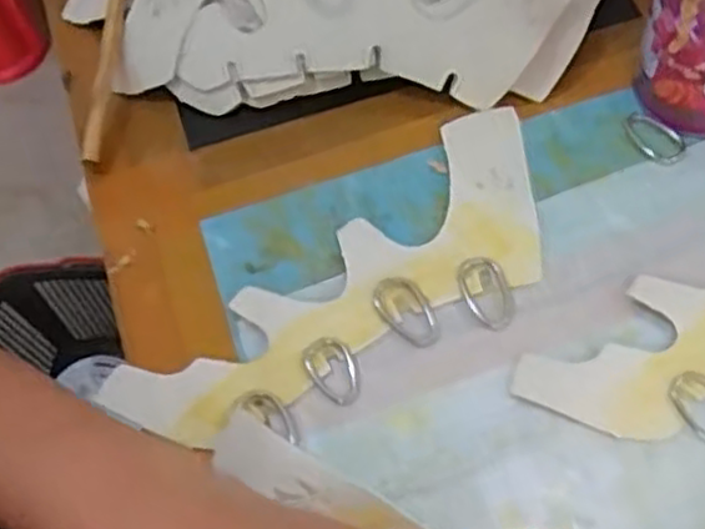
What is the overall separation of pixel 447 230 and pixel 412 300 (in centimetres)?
3.9

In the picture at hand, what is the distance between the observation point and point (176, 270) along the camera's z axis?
1.291 ft

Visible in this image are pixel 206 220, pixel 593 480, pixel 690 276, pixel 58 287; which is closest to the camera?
pixel 593 480

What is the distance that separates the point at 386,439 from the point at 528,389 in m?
0.061

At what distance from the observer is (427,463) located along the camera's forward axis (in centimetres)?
32.4

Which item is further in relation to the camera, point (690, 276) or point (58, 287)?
point (58, 287)

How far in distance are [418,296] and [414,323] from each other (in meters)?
0.013

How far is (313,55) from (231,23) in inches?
1.84

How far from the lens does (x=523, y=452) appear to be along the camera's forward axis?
32.2cm

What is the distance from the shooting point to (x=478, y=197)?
38.8 cm

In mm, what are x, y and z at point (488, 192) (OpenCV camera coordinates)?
(64, -34, 389)

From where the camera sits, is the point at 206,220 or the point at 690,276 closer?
the point at 690,276

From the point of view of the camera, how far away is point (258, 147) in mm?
423

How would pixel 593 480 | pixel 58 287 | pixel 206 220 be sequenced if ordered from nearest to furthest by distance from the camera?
pixel 593 480 → pixel 206 220 → pixel 58 287

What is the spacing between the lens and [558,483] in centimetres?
31.6

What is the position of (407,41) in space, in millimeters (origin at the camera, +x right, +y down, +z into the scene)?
(28, -109, 413)

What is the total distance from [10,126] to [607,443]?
1345mm

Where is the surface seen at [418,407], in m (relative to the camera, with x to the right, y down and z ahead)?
(0.027, 0.059, 0.340)

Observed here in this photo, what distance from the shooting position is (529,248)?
0.369m

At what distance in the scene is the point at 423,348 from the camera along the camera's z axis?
1.162 ft

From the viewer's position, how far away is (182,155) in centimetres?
42.1

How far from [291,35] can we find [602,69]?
159 millimetres

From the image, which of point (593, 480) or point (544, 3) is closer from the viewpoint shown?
point (593, 480)
